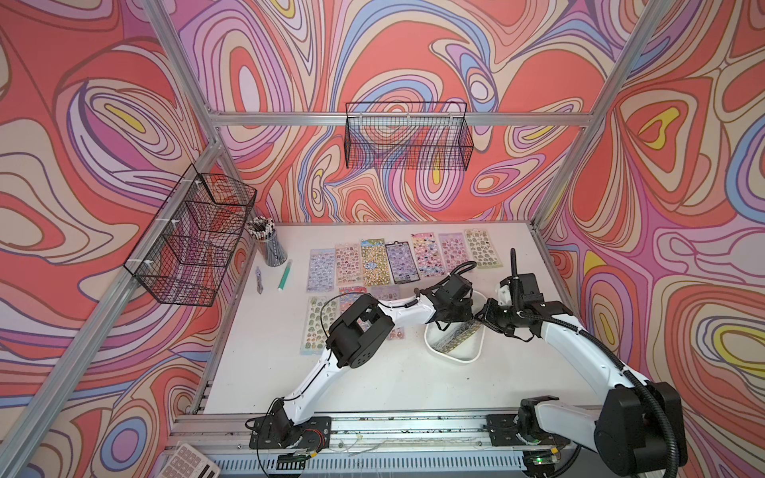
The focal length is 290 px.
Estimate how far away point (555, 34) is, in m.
0.768
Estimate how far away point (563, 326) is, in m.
0.558
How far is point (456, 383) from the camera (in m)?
0.825
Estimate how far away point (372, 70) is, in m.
0.833
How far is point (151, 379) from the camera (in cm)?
69.5
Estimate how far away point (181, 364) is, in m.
0.799
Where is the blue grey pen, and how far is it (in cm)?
(258, 273), 105.4 cm
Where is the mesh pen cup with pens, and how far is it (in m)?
(261, 230), 0.965 m
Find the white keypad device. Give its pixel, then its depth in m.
(185, 462), 0.693 m
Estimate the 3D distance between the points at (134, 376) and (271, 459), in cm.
37.0
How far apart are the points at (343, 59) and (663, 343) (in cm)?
109.5
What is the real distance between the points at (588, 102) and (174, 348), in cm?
138.9
